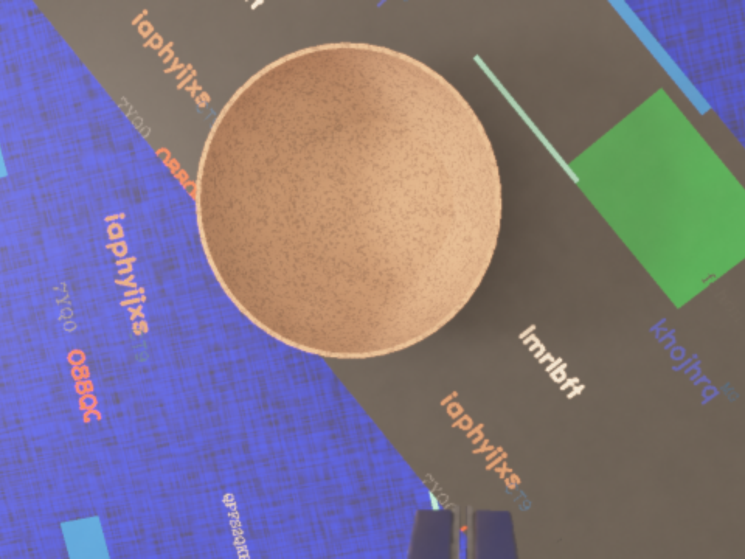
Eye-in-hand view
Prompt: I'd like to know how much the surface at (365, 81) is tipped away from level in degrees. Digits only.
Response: 61

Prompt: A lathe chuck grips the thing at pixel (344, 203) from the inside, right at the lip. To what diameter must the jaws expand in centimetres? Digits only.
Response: 12.3

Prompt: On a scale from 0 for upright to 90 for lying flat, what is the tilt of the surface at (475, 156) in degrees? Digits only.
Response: 26

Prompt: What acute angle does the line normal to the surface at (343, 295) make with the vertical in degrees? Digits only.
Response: 50

